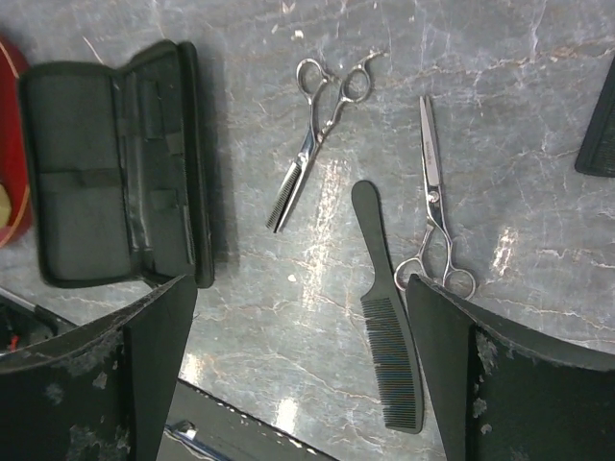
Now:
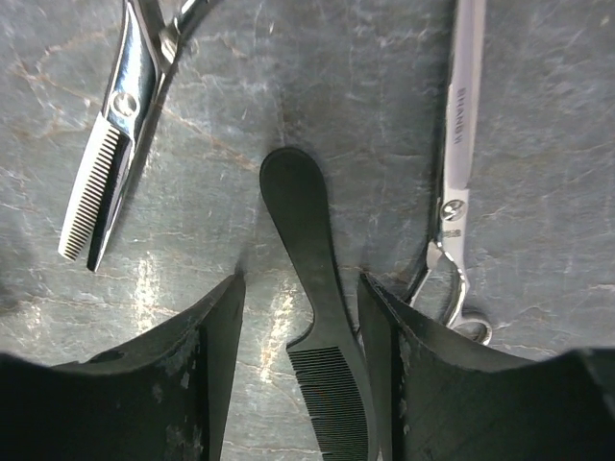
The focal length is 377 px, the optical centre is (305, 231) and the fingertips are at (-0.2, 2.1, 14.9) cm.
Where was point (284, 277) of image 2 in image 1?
[359, 242]
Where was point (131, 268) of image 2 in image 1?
[290, 236]
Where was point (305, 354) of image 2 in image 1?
[370, 304]
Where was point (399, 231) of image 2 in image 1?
[413, 214]
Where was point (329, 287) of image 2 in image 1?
[381, 252]
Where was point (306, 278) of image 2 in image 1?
[370, 247]
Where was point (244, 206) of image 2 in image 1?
[342, 202]
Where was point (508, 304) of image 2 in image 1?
[487, 263]
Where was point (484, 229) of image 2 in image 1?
[458, 211]
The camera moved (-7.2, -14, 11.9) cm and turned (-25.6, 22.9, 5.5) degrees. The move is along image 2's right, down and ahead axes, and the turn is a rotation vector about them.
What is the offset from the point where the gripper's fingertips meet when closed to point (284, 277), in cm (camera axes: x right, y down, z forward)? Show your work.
Match in image 1: (359, 242)
Lens distortion: small
Corrected for the turn = (359, 242) rotated by (25.6, -22.9, -5.5) degrees = (193, 61)
Parallax in y = 61 - 277 = -216 px
Pixels from centre = 61 - 231 = -170 px
Depth = (focal length × move down - pixels from centre × move ahead) / parallax = (377 × (-14) - (-170) × 11.9) / (-216) = (-5278 - (-2023)) / (-216) = -3255 / (-216) = 15.1 cm
Right of the camera = (x - centre x) × depth / focal length = (284 - 305) × 15.1 / 377 = -0.8 cm
Down from the camera = (y - centre y) × depth / focal length = (277 - 231) × 15.1 / 377 = 1.8 cm
From the fingertips = (right, down, depth) - fingertips = (-0.8, 1.8, 15.1) - (-0.2, 2.1, 14.9) = (-0.6, -0.3, 0.2) cm
Between the fingers? yes
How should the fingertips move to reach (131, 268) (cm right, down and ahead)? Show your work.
Match in image 1: (290, 236)
Lens distortion: small
Corrected for the turn = (290, 236) rotated by (25.6, -22.9, -5.5) degrees = (105, 55)
Parallax in y = 55 - 268 = -213 px
Pixels from centre = 55 - 231 = -176 px
Depth = (focal length × move down - pixels from centre × move ahead) / parallax = (377 × (-14) - (-176) × 11.9) / (-213) = (-5278 - (-2094.4)) / (-213) = -3183.6 / (-213) = 14.9 cm
Right of the camera = (x - centre x) × depth / focal length = (131 - 305) × 14.9 / 377 = -6.9 cm
Down from the camera = (y - centre y) × depth / focal length = (268 - 231) × 14.9 / 377 = 1.5 cm
From the fingertips = (right, down, depth) - fingertips = (-6.9, 1.5, 14.9) - (-0.2, 2.1, 14.9) = (-6.7, -0.6, 0.0) cm
Between the fingers? no
